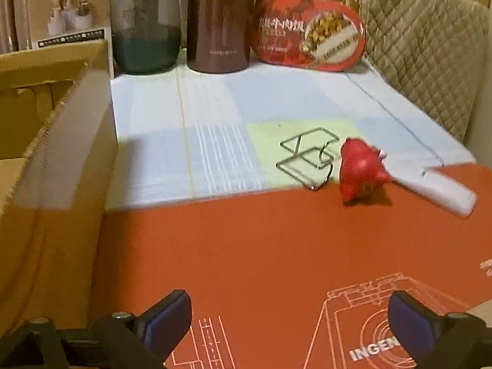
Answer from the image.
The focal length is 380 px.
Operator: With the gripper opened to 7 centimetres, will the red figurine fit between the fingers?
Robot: yes
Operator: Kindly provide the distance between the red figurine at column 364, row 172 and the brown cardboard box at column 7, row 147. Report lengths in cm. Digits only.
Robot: 39.8
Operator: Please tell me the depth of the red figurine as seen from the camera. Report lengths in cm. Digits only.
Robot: 34.9
